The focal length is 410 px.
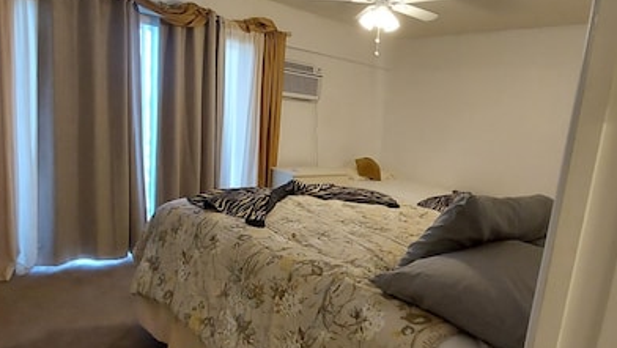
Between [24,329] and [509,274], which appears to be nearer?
[509,274]

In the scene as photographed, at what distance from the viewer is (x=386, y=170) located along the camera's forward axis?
17.3 feet

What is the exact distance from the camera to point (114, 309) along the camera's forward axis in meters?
2.62

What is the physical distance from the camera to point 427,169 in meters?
4.89

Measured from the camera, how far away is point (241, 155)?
4054 millimetres

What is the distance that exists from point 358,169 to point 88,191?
2798 millimetres

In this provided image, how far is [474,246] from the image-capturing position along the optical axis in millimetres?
1252

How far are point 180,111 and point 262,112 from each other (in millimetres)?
842

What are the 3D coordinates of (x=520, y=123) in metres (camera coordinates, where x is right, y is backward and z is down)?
(2.18, -4.11, -0.51)

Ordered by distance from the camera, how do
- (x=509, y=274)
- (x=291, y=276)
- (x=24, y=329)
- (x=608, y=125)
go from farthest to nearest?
(x=24, y=329), (x=291, y=276), (x=509, y=274), (x=608, y=125)

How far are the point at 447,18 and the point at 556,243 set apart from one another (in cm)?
401

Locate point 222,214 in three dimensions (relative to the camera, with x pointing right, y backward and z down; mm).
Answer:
(-411, -2020, 205)

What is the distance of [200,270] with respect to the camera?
71.2 inches

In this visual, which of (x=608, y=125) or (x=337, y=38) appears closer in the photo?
(x=608, y=125)

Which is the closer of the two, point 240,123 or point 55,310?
point 55,310

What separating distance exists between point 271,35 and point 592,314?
12.9ft

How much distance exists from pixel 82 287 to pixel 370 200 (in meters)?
2.09

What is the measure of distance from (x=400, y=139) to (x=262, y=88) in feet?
6.54

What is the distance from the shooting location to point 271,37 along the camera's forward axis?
13.2 ft

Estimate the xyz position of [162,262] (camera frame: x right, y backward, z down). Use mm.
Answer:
(-726, -2089, 450)

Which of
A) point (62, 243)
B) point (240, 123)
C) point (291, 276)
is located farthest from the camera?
point (240, 123)

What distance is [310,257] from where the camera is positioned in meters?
1.49

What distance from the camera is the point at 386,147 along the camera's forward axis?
5.33 m
